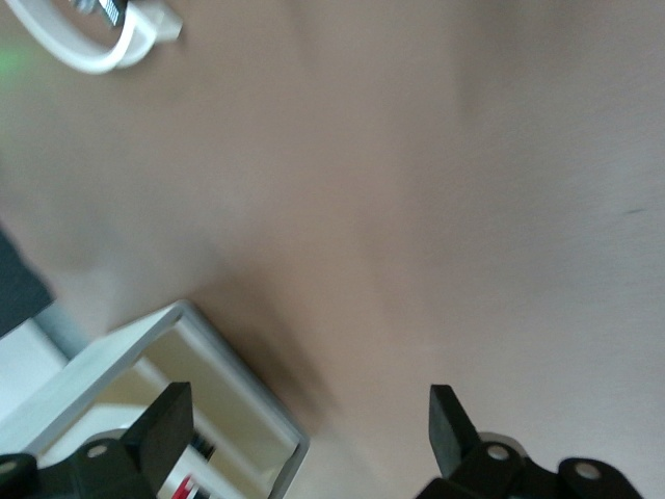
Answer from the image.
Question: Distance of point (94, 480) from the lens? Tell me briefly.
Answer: 3.6 inches.

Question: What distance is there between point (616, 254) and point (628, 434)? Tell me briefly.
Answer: roughly 6.5 inches

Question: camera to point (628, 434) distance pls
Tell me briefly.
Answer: Estimated at 11.9 inches.

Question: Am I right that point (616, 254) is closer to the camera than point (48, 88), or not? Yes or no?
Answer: Yes.

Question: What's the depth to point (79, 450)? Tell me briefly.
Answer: Depth: 4.1 inches.

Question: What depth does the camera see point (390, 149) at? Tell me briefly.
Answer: Maybe 10.2 inches.

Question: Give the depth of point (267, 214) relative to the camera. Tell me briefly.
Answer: That's 13.8 inches.

